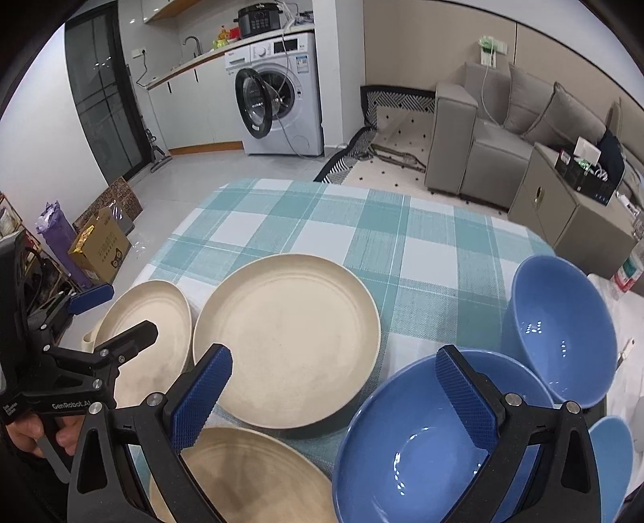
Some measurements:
[request] What's the additional depth of pixel (236, 110) compared with pixel (331, 277), in centimetres? Roughly is fine.
[reply] 111 centimetres
[request] What's the additional depth of pixel (306, 93) compared with pixel (439, 128), in centimetres? Roughly is fine.
[reply] 25 centimetres
[request] What's the additional depth of pixel (178, 213) compared with pixel (459, 365), in centimetres? Roughly is fine.
[reply] 116 centimetres
[request] Next, the distance between pixel (459, 365) and pixel (178, 213). Report lengths in centimetres. Roughly is fine.
[reply] 158 centimetres
[request] Not the pixel distance, the real one: how far is pixel (306, 93) from pixel (439, 128), in centimetres? Roughly is fine.
[reply] 78 centimetres
[request] Can you tell how far pixel (194, 422) is from the camera, in centimetres? Roughly is fine.
[reply] 7 centimetres
[request] How far is pixel (331, 277) from pixel (236, 110), in centimetres? Roughly is fine.
[reply] 180 centimetres
